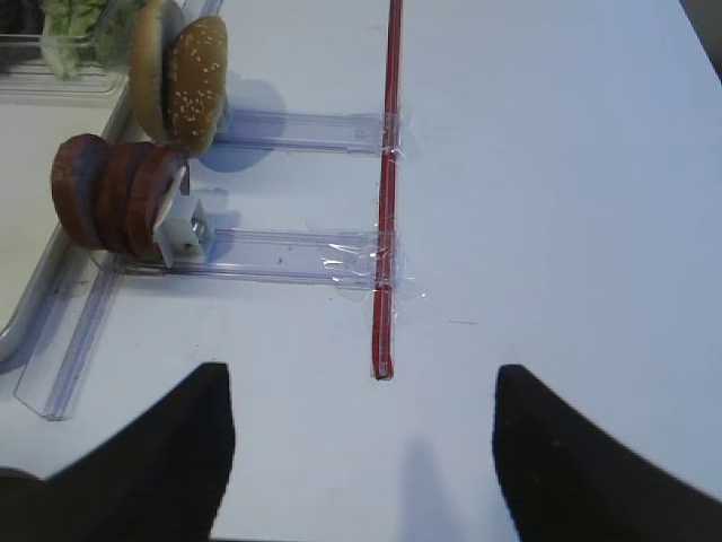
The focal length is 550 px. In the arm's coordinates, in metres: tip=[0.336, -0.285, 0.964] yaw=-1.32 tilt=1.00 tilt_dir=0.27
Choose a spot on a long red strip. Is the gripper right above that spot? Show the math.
Long red strip: pixel (389, 169)
Going straight down, the gripper lands at: (369, 535)
Gap right in the picture ≈ 0.015 m
Gap up in the picture ≈ 0.233 m
Picture right, in the arm's axes = (cos(yaw), sin(yaw)) = (cos(-1.32), sin(-1.32)) = (0.248, -0.969)
Picture up, in the arm's axes = (-sin(yaw), cos(yaw)) = (0.969, 0.248)
Move = gap right * picture right + gap up * picture up = 0.015 * (0.248, -0.969) + 0.233 * (0.969, 0.248) = (0.229, 0.043) m
Target = tip + move = (0.336, -0.285) + (0.229, 0.043) = (0.565, -0.242) m
Length of the move = sqrt(0.229^2 + 0.043^2) = 0.233 m
Lined up (within 0.02 m)? 0.233 >= 0.02, so no
